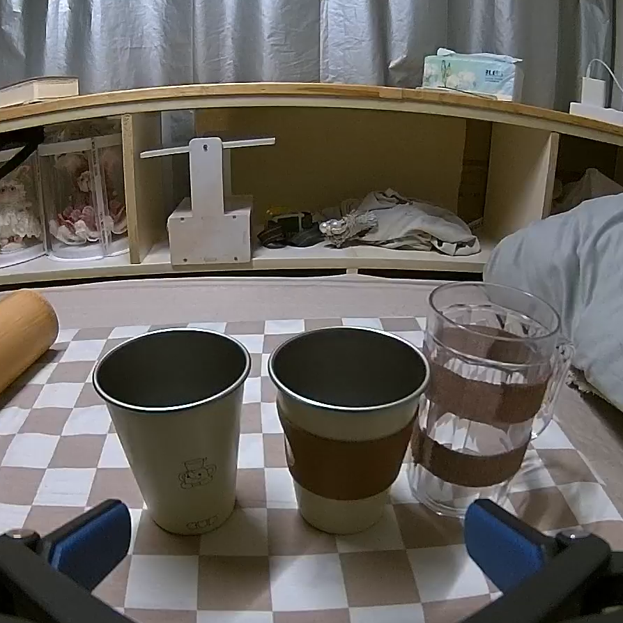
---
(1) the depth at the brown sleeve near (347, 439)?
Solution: Approx. 24.9 centimeters
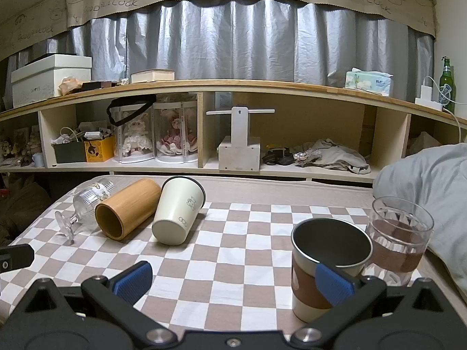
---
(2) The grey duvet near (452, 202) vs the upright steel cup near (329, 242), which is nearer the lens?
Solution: The upright steel cup
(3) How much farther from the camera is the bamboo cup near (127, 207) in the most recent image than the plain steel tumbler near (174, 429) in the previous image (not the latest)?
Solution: 14.2 centimeters
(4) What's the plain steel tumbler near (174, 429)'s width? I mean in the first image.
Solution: Approx. 6.8 centimeters
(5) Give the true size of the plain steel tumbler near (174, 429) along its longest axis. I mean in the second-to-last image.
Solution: Approx. 11.8 centimeters
